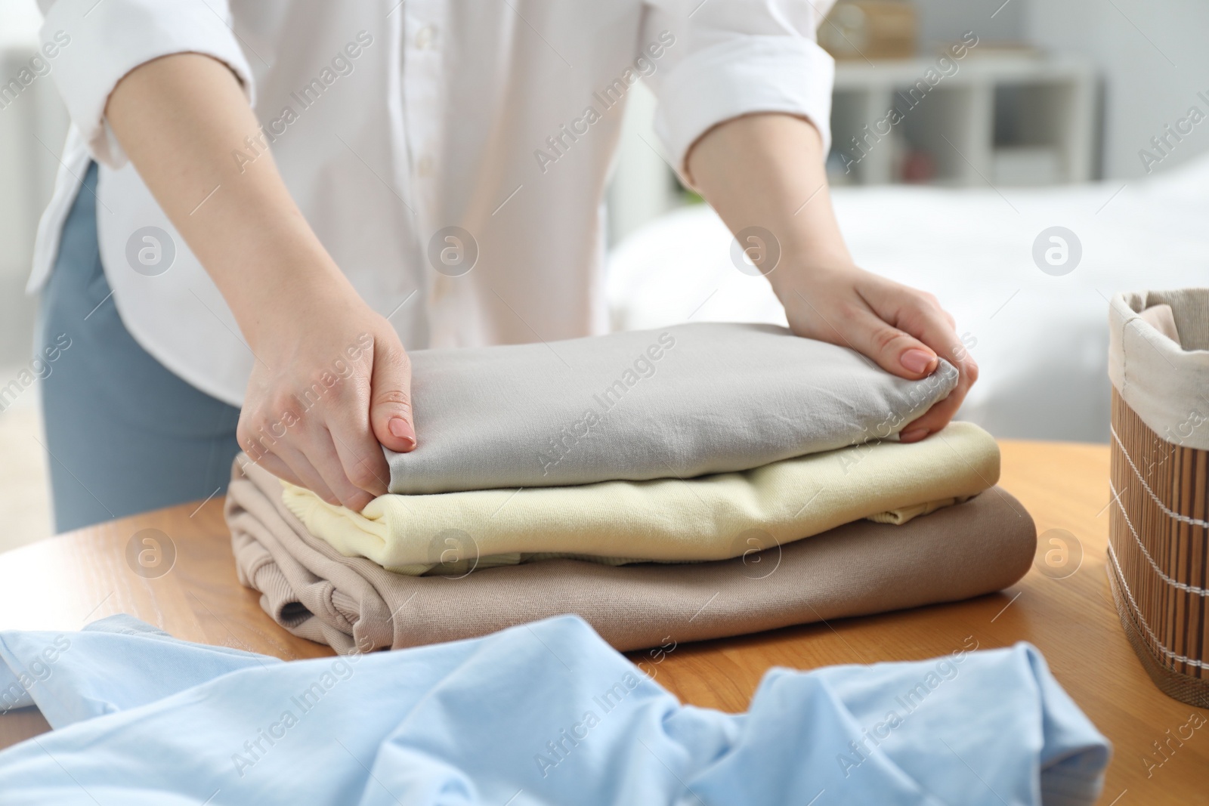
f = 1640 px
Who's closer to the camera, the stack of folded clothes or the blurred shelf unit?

The stack of folded clothes

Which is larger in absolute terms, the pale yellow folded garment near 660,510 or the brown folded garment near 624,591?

The brown folded garment

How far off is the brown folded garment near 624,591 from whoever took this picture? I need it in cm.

73.4cm

